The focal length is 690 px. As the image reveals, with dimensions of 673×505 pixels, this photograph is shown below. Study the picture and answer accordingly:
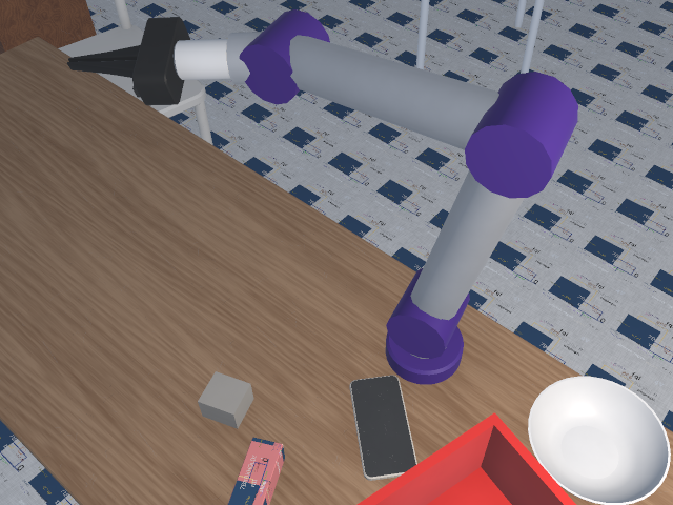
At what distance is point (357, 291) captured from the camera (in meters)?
1.110

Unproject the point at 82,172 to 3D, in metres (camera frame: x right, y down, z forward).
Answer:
(-0.471, -0.150, 1.311)

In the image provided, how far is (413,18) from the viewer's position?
9.270 feet

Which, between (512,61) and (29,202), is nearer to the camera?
(29,202)

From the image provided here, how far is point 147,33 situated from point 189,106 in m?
0.822

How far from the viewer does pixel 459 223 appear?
0.765 m

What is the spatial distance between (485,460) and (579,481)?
128mm

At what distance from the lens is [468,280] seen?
83.5 centimetres

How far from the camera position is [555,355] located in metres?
1.751

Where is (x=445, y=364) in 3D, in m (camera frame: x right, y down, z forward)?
(0.154, 0.158, 0.977)

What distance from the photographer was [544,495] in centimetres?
78.6

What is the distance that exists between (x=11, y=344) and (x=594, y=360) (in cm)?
133.5

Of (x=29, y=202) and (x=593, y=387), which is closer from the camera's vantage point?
(x=593, y=387)

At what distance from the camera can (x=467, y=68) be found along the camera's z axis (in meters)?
2.586

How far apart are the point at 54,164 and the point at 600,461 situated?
3.509 ft

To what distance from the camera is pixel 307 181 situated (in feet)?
7.201
